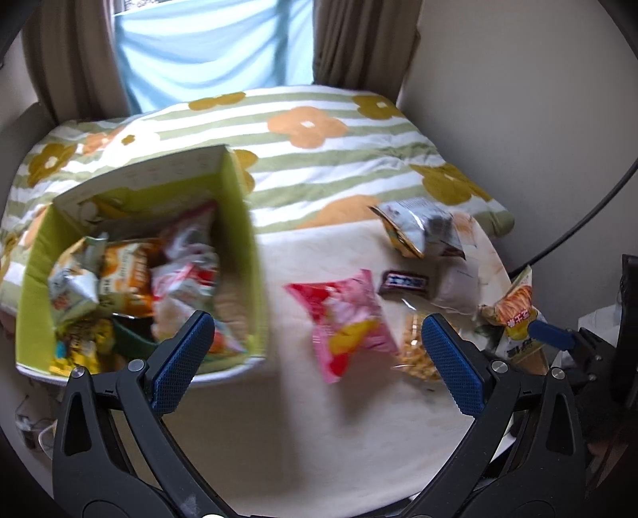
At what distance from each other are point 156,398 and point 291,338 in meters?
0.235

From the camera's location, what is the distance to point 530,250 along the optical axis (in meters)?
0.633

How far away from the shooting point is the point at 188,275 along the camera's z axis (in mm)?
215

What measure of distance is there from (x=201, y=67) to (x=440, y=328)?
150.9cm

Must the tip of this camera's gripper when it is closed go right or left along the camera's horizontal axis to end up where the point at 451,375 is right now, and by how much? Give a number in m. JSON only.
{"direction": "right", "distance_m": 0.052}

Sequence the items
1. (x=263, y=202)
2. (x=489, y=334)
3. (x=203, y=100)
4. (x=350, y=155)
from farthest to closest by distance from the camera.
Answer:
(x=203, y=100) → (x=350, y=155) → (x=263, y=202) → (x=489, y=334)

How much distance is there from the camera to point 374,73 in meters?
1.105

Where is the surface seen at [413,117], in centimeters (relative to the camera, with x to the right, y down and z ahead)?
(51.5, -70.1, 114.3)

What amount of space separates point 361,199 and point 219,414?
0.556 metres

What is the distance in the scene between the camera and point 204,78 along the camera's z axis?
3.380 feet

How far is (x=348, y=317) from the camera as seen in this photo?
9.07 inches

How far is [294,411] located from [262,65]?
4.996ft

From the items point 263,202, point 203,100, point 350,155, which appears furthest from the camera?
point 203,100

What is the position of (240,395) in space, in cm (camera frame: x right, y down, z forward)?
(-9.0, 17.2, 23.2)

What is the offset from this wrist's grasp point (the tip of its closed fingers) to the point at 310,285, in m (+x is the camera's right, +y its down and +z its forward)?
(-0.009, 0.008, 0.127)

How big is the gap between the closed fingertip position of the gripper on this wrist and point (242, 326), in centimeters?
17.9

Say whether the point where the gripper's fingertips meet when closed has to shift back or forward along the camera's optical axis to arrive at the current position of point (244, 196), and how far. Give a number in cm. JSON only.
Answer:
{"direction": "forward", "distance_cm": 9.1}

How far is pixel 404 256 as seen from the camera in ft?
1.111

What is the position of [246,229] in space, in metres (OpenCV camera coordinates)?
(-0.066, -0.014, 0.218)

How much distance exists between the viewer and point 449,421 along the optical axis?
0.223m

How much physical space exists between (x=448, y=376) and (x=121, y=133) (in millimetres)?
1307

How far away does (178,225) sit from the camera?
0.300 meters

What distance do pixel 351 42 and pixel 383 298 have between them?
1.278 m

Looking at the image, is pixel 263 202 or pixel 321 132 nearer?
pixel 263 202

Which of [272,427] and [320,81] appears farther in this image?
[320,81]

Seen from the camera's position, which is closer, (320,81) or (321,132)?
(321,132)

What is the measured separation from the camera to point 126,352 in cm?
21.2
